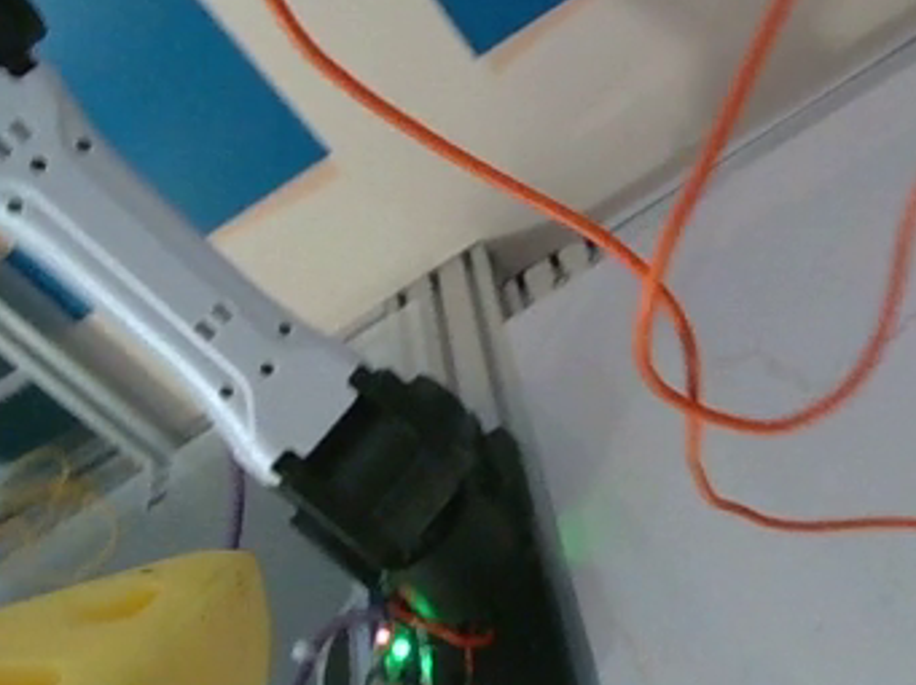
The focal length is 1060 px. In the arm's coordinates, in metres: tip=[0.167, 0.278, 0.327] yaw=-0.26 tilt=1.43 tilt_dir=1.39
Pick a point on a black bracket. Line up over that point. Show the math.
Black bracket: at (412, 482)
Where the gripper would land: below the image
Offset right in the image ≈ -0.206 m
Offset up in the image ≈ 0.248 m
Image right, in the arm's axes = (cos(yaw), sin(yaw)) = (cos(-0.26), sin(-0.26)) = (0.966, -0.257)
Image up, in the arm's axes = (-sin(yaw), cos(yaw)) = (0.257, 0.966)
Move = offset right × image right + offset up × image up = -0.206 × (0.966, -0.257) + 0.248 × (0.257, 0.966) = (-0.135, 0.293) m
Goal = tip + move = (0.167, 0.278) + (-0.135, 0.293) = (0.032, 0.571) m
Distance to move = √((-0.135)² + 0.293²) = 0.323 m
Lined up before moving (within 0.02 m)? 0.323 ≥ 0.02, so no
